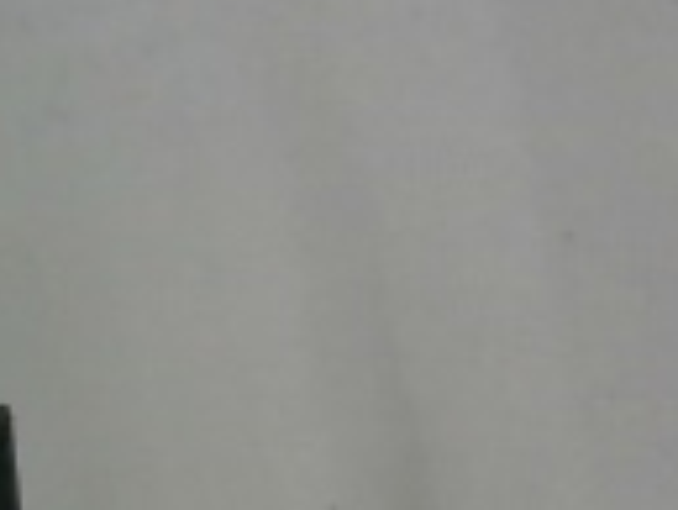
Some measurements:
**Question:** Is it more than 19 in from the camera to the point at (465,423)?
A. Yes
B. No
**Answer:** B

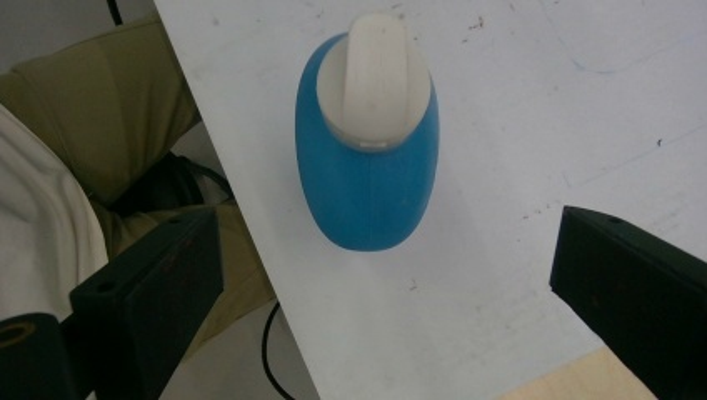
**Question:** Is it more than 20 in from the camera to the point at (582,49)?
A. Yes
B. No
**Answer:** B

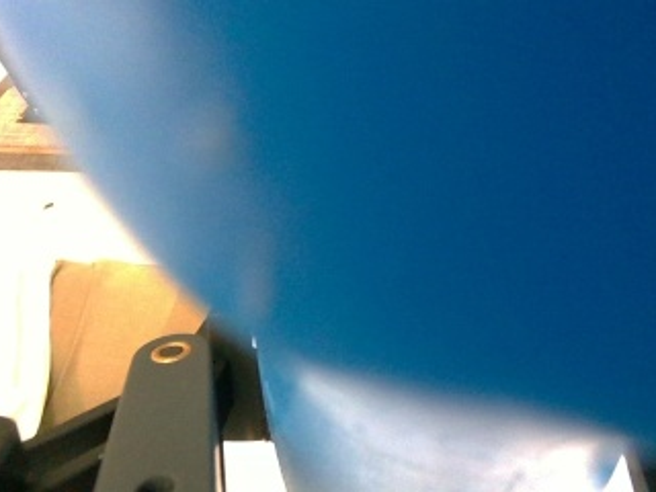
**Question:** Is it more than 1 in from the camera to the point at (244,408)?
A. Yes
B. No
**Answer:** A

